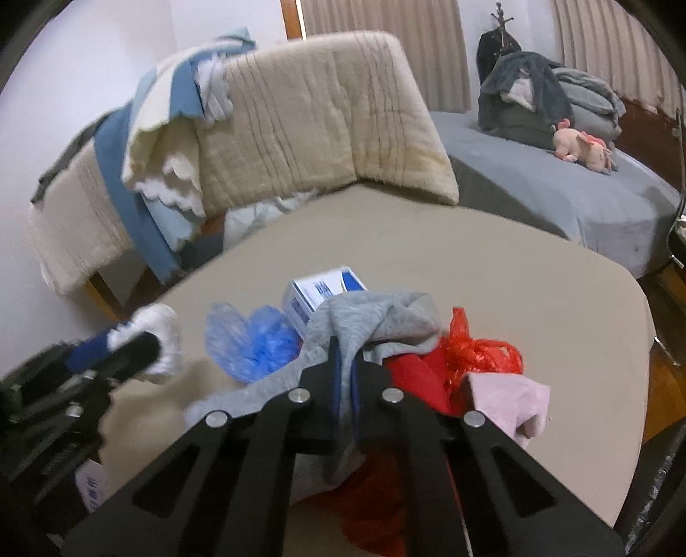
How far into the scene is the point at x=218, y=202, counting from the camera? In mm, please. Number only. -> 431
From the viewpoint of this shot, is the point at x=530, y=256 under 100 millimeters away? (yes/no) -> No
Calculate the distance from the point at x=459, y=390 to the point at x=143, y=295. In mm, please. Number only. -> 1323
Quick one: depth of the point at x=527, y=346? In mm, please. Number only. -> 187
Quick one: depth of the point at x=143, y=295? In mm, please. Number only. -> 976
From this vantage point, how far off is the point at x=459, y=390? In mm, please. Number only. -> 123
